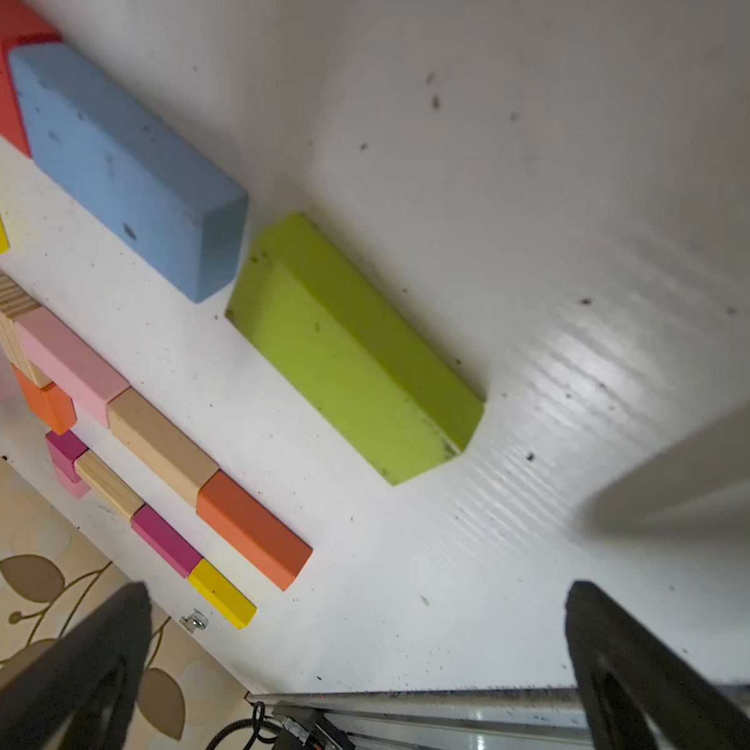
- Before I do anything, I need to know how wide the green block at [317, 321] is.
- Approx. 3.1 cm.
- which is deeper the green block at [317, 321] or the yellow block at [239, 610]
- The yellow block.
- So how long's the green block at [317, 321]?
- Approx. 6.0 cm.
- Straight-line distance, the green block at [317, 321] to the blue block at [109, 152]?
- Approx. 6.1 cm.
